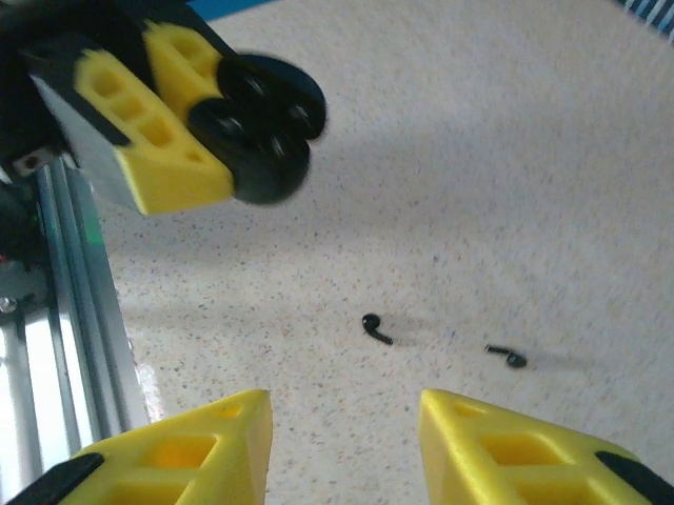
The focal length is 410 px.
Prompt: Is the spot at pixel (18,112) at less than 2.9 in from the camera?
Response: No.

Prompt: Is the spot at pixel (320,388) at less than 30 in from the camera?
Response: Yes.

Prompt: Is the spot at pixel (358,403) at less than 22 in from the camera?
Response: Yes.

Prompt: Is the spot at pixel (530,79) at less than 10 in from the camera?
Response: No.

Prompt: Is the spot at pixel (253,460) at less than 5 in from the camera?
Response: Yes.

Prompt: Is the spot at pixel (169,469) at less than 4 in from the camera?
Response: Yes.

